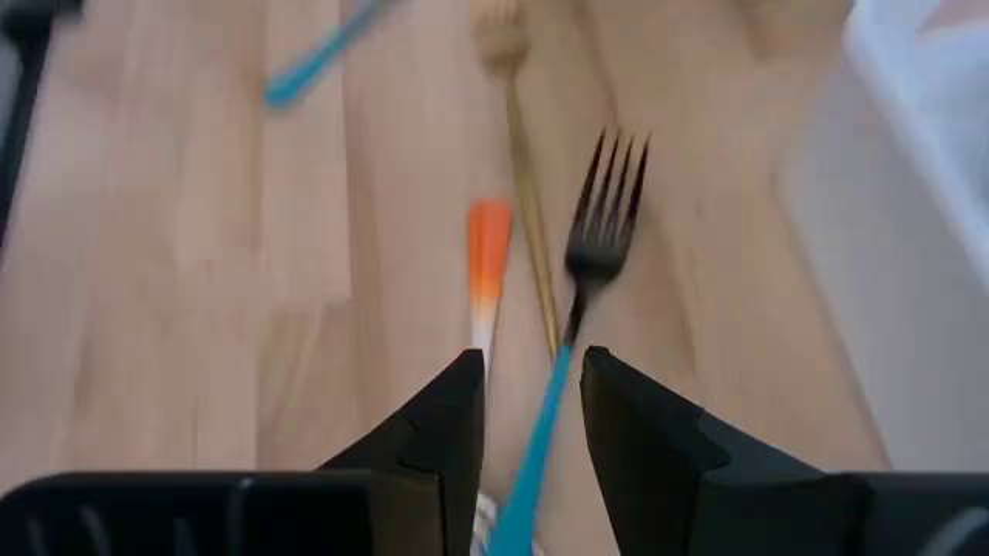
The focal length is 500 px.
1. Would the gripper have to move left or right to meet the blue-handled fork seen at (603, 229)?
right
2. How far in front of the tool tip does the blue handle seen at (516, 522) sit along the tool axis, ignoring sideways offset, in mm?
about 46 mm
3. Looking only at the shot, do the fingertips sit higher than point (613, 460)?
yes
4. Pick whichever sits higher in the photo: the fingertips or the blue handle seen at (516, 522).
the fingertips
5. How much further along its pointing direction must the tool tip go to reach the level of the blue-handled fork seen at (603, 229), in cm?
about 12 cm
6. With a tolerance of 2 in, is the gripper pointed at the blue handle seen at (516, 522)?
no
